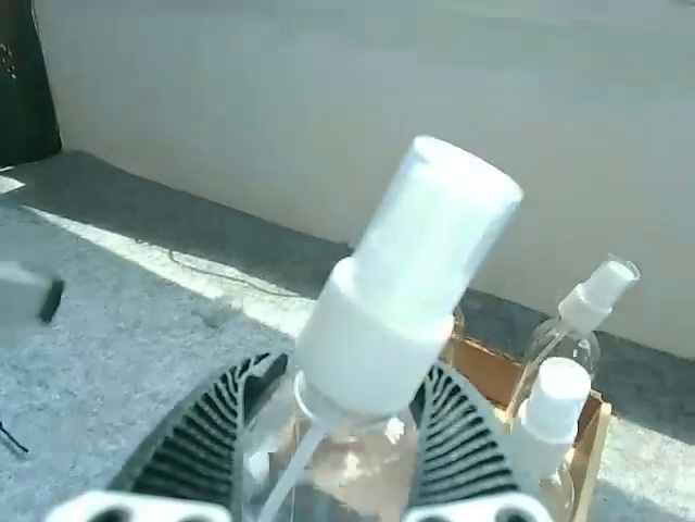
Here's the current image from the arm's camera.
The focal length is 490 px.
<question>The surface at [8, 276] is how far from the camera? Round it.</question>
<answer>13 cm</answer>
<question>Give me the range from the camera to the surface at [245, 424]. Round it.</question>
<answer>10 cm</answer>
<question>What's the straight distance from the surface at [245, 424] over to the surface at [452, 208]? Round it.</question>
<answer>6 cm</answer>
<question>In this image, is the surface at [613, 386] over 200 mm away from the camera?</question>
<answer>Yes</answer>
